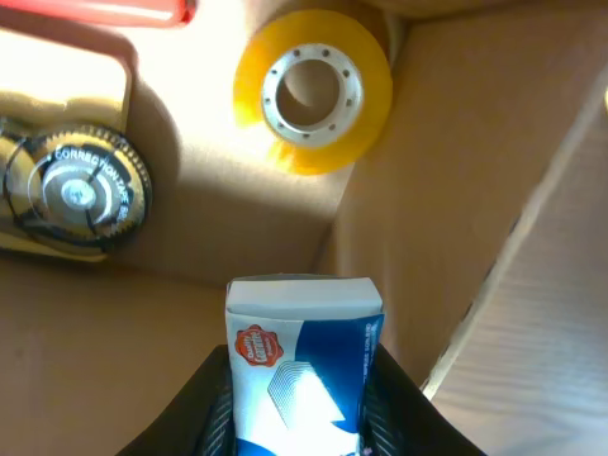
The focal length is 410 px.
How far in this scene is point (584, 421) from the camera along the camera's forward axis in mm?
257

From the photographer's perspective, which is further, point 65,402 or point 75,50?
point 75,50

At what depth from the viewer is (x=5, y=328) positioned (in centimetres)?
12.5

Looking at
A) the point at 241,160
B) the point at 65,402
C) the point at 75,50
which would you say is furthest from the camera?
the point at 241,160

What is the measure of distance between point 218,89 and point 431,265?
102 millimetres

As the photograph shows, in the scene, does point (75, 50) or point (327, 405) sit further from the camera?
point (75, 50)

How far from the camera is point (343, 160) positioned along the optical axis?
15.7cm

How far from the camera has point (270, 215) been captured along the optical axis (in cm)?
17.7

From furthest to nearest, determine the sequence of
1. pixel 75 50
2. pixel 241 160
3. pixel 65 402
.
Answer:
pixel 241 160, pixel 75 50, pixel 65 402

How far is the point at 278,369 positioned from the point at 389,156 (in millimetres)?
89

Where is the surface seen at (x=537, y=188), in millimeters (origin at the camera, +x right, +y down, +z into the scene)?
(42, -7, 74)

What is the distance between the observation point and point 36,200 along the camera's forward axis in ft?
0.454

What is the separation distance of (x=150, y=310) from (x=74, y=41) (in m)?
0.101

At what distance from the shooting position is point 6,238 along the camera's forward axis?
0.149 metres

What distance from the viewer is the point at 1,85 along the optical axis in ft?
0.433

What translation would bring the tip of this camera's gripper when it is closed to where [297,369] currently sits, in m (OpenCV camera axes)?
(0.002, -0.009, -0.020)

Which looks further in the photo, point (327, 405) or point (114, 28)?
point (114, 28)

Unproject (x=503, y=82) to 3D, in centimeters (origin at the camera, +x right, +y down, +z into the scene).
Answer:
(4.4, -3.2, 9.1)

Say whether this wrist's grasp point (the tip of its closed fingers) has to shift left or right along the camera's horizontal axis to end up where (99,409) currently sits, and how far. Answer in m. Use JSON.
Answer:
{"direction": "left", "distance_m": 0.054}

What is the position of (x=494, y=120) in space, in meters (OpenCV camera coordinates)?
(0.041, -0.023, 0.090)

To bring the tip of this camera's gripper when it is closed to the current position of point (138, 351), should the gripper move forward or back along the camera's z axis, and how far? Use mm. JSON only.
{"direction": "forward", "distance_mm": 41}

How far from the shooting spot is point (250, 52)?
138mm

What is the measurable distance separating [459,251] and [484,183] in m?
0.016

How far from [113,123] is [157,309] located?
0.237ft

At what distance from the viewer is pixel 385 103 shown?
14.8cm

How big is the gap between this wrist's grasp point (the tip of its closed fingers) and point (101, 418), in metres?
0.057
